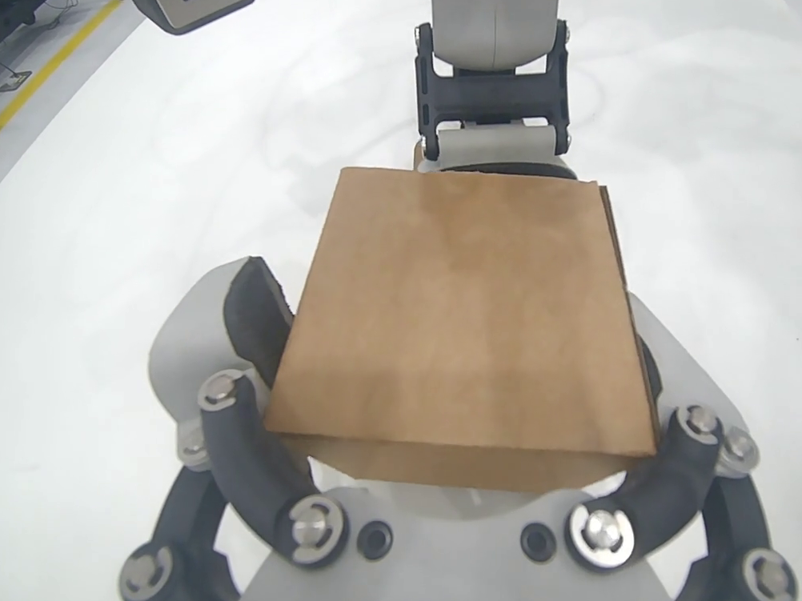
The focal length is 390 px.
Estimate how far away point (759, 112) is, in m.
0.260
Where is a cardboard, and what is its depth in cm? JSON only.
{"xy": [463, 342], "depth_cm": 8.7}
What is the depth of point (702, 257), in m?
0.199
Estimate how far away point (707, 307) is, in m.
0.183
